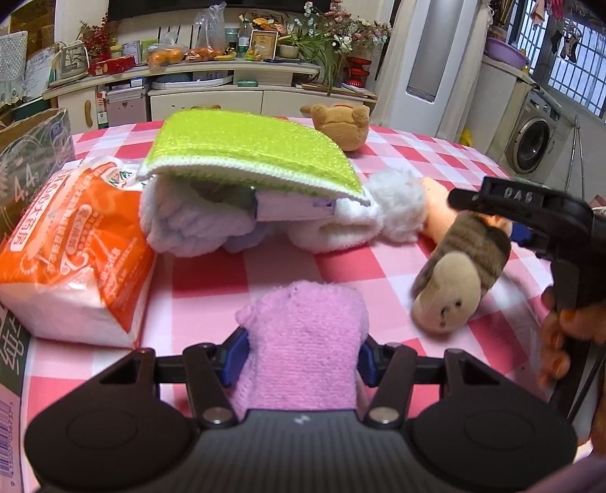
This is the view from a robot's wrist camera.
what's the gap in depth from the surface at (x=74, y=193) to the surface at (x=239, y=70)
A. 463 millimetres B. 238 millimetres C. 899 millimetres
C
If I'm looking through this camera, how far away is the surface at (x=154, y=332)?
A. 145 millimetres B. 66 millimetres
A
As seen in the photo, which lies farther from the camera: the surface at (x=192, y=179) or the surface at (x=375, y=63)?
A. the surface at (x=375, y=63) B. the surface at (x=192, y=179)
A
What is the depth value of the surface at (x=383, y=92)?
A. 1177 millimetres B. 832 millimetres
A
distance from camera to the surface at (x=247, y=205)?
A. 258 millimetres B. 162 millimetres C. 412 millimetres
B
